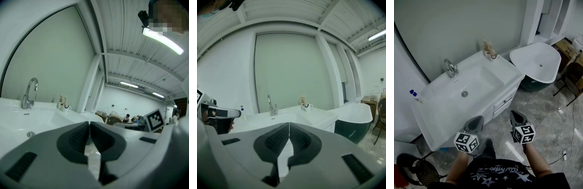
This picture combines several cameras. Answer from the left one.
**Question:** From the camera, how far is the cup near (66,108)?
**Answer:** Maybe 0.60 meters.

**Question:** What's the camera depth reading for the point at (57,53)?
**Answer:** 0.55 meters, roughly.

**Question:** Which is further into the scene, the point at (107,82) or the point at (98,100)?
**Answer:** The point at (107,82), it's more distant.

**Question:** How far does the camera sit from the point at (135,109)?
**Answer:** It's roughly 3.91 meters from the lens.

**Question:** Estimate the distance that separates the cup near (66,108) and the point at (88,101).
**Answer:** Best guess: 1.90 meters.

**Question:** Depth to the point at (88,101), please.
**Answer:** I'd say 2.49 meters.

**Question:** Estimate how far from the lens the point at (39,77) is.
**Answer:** Looks like 0.44 meters.

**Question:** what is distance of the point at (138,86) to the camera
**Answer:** It's 3.32 meters away.

